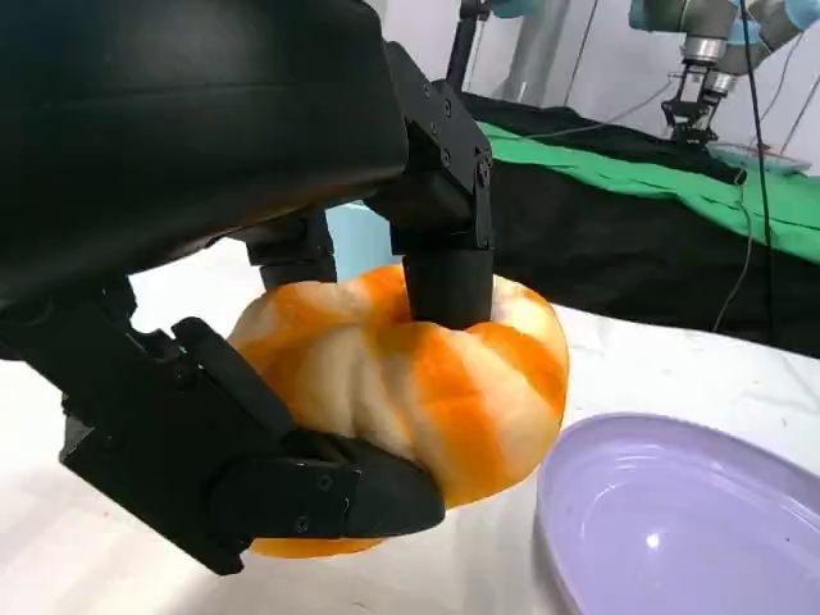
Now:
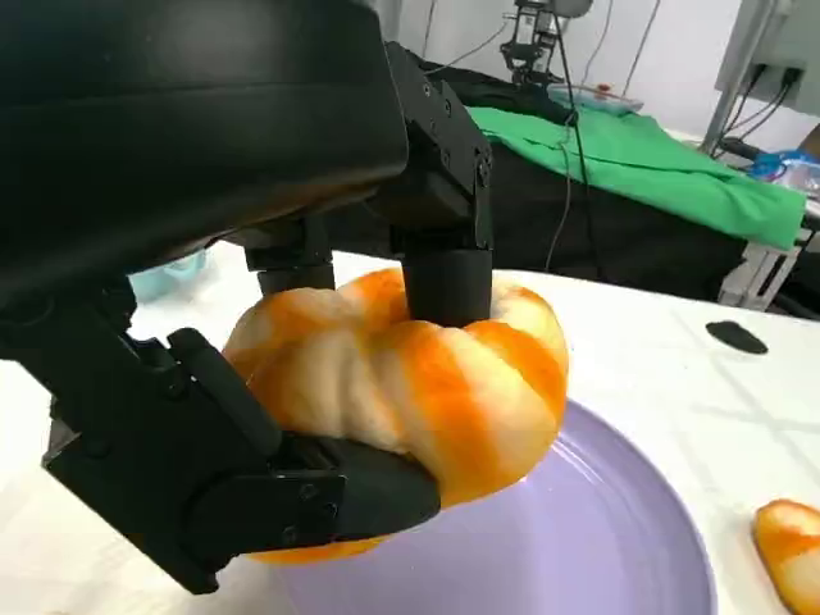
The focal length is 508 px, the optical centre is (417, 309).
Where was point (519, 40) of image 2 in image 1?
[684, 98]
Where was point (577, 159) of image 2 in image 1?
[761, 220]
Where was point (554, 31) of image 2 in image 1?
[720, 89]
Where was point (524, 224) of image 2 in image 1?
[694, 284]
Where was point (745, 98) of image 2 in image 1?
out of view
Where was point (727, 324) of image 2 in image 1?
out of view
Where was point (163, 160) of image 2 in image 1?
on the gripper
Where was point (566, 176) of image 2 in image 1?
[748, 237]
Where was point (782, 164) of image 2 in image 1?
out of view
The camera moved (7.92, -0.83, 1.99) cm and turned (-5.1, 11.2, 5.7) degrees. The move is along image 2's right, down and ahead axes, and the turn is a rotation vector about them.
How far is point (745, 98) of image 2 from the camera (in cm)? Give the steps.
Same point in image 1: out of view, so can't triangulate
Estimated depth: about 124.1 cm
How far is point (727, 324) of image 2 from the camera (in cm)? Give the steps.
Same point in image 1: out of view, so can't triangulate
Estimated depth: about 52.8 cm
